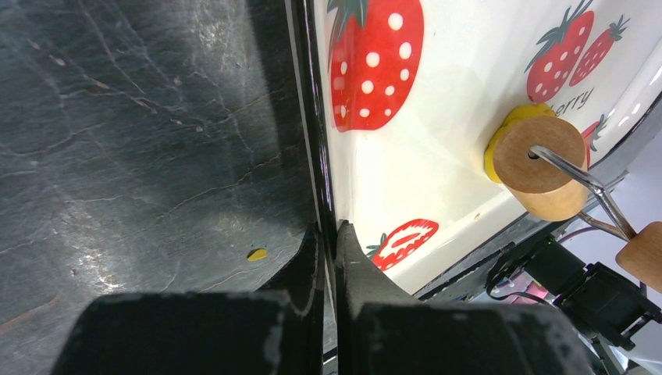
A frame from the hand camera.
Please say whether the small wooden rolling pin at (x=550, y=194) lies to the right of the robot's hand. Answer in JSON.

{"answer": true}

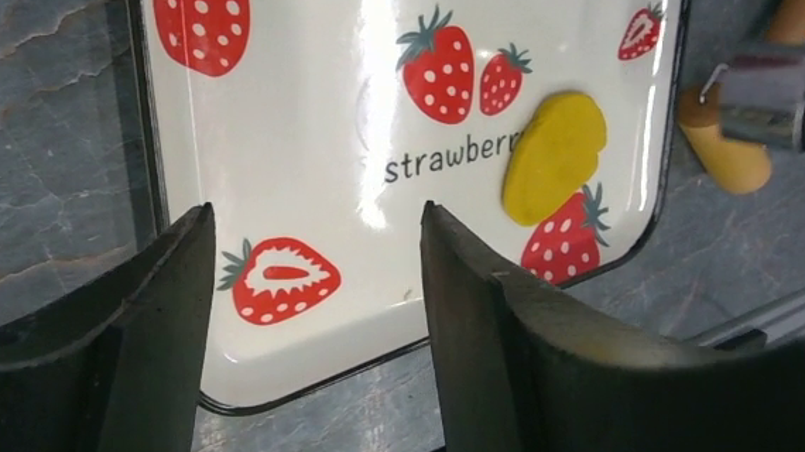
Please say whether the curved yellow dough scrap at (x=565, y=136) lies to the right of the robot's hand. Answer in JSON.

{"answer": true}

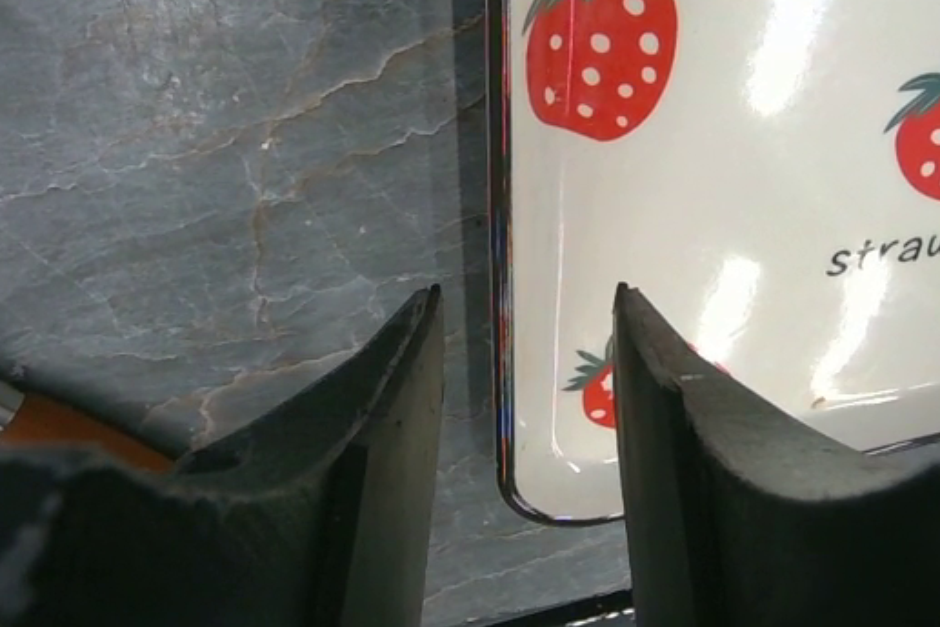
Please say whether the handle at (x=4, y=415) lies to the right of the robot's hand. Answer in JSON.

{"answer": false}

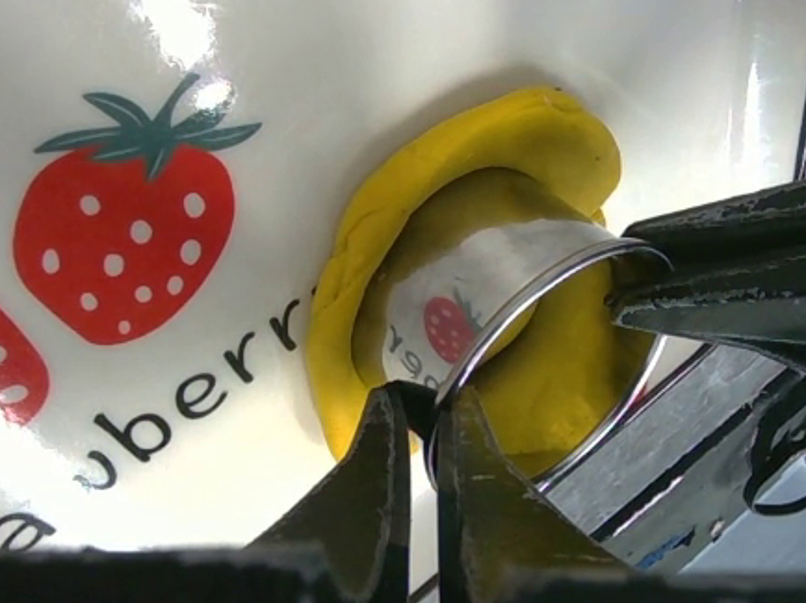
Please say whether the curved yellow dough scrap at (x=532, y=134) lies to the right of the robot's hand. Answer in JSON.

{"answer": true}

